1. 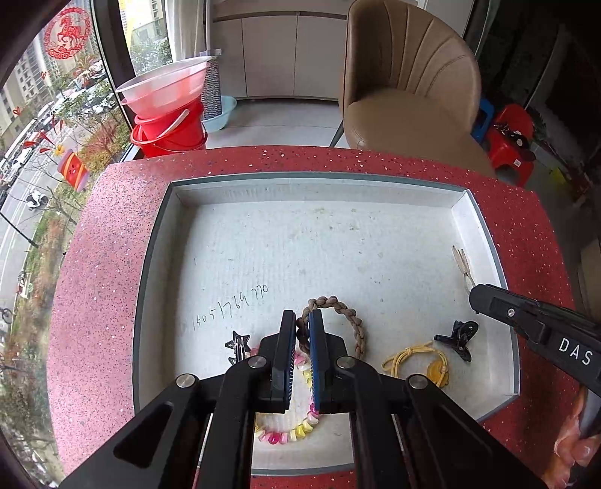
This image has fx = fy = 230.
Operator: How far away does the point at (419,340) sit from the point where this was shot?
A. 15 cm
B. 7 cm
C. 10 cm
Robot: A.
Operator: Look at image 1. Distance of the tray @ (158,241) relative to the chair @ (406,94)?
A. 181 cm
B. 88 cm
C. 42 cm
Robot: B.
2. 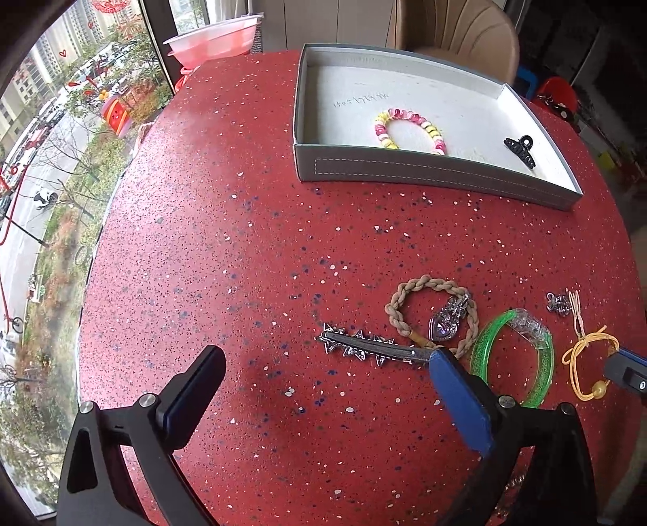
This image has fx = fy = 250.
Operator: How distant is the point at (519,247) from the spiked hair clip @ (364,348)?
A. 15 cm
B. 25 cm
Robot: A.
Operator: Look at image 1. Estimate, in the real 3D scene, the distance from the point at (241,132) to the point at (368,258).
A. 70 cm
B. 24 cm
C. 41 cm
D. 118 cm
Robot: D.
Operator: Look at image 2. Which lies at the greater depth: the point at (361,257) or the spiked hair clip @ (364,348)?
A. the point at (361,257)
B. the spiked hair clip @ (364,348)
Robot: A.
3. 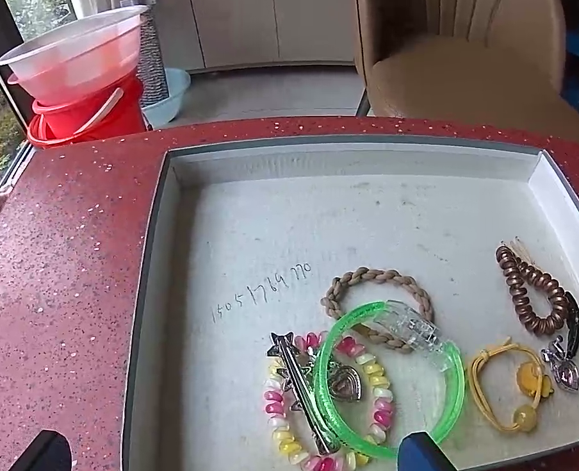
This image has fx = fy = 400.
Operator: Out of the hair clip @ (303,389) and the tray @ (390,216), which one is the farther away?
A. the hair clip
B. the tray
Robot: B.
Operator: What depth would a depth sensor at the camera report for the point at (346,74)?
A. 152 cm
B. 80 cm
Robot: A.
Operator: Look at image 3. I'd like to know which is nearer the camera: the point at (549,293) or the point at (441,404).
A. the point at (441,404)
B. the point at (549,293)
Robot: A.
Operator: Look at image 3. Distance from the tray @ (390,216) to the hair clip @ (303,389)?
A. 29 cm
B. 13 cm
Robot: B.
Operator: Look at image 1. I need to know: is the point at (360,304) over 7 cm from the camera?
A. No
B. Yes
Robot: B.
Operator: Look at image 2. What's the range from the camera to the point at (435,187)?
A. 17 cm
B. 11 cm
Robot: A.
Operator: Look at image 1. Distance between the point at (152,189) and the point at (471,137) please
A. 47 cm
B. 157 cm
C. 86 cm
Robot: C.
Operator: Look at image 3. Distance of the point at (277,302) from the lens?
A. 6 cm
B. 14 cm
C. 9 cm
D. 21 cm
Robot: D.
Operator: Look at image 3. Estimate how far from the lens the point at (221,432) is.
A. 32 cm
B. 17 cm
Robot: B.
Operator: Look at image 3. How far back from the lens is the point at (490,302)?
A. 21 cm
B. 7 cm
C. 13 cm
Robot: A.
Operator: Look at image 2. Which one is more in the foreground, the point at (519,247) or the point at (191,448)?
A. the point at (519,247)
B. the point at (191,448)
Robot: B.
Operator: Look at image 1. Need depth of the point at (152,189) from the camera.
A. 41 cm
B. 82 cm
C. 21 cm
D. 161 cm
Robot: C.
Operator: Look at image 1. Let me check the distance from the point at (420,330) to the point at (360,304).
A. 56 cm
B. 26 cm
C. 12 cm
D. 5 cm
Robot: D.
